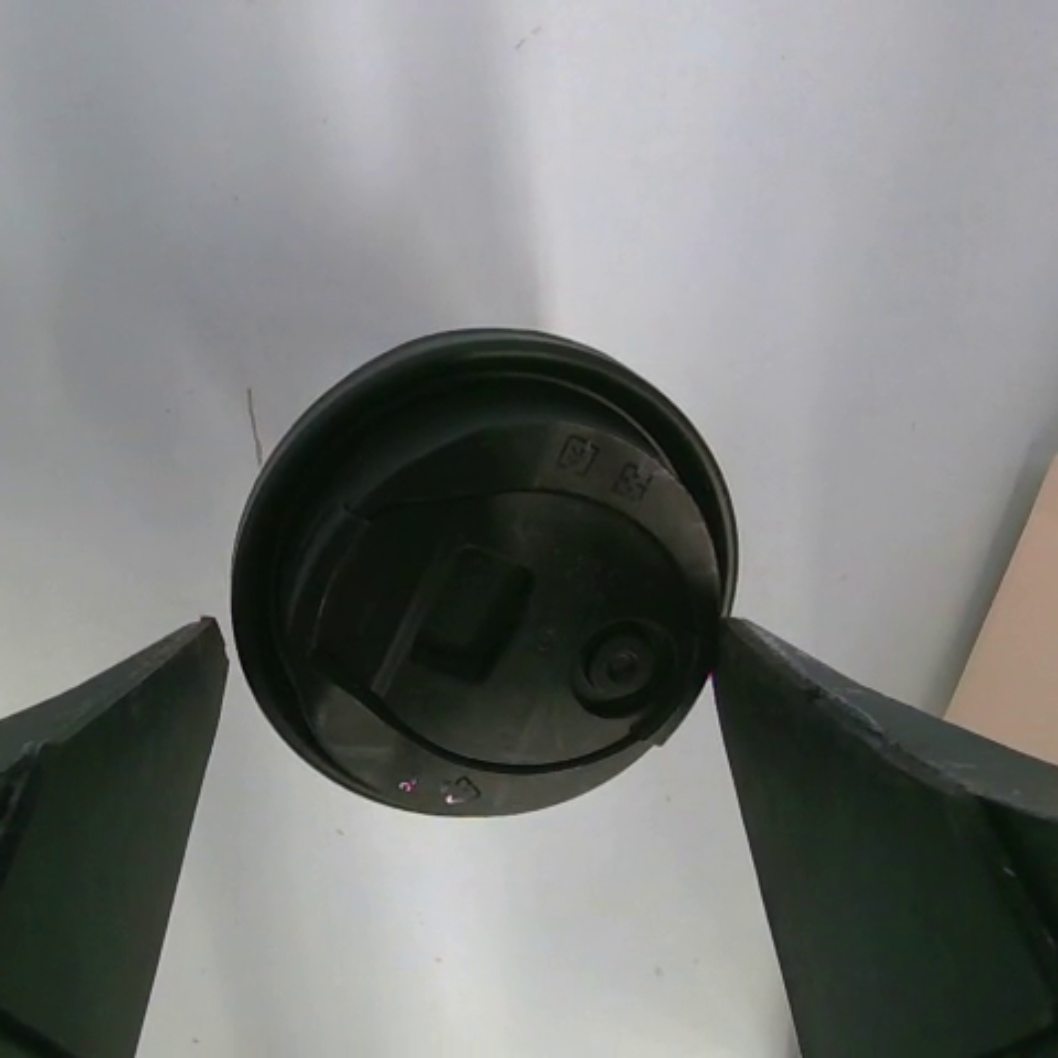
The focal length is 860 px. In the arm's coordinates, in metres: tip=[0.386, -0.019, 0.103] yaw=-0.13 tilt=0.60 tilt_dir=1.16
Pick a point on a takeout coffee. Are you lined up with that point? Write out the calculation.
Takeout coffee: pixel (481, 580)
Where the gripper would land, going straight down: (464, 638)
Gap right in the image ≈ 0.000 m
Gap up in the image ≈ 0.016 m
Image right, in the arm's axes = (cos(yaw), sin(yaw)) = (cos(-0.13), sin(-0.13)) = (0.992, -0.130)
Image up, in the arm's axes = (-sin(yaw), cos(yaw)) = (0.130, 0.992)
Move = gap right * image right + gap up * image up = 0.000 * (0.992, -0.130) + 0.016 * (0.130, 0.992) = (0.002, 0.016) m
New position = tip + move = (0.386, -0.019) + (0.002, 0.016) = (0.388, -0.003) m
Distance to move = sqrt(0.002^2 + 0.016^2) = 0.016 m
Lined up (within 0.02 m)? 0.016 < 0.02, so yes
